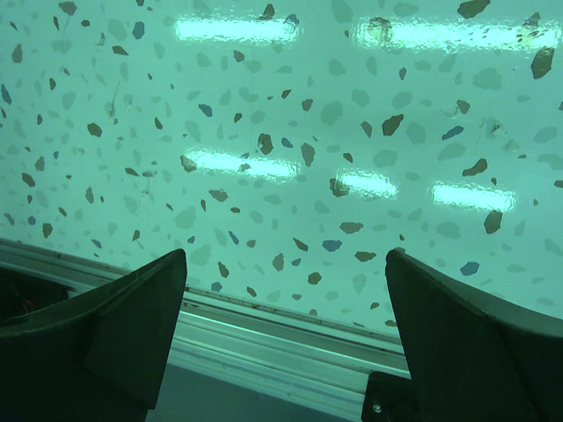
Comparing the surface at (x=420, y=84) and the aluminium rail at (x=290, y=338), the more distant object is the aluminium rail at (x=290, y=338).
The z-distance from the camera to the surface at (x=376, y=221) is 308 millimeters.
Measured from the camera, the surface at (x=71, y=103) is 364 millimeters away.
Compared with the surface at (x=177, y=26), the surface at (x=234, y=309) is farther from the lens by 92 millimeters.
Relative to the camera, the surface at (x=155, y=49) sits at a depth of 315 millimeters.
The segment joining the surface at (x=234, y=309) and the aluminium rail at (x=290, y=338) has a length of 71 millimeters.
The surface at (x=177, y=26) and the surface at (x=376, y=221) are 246 millimeters apart.
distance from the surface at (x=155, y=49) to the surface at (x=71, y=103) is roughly 123 millimeters
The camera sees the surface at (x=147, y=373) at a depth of 108 millimeters.
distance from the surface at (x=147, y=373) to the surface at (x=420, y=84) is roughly 259 millimeters
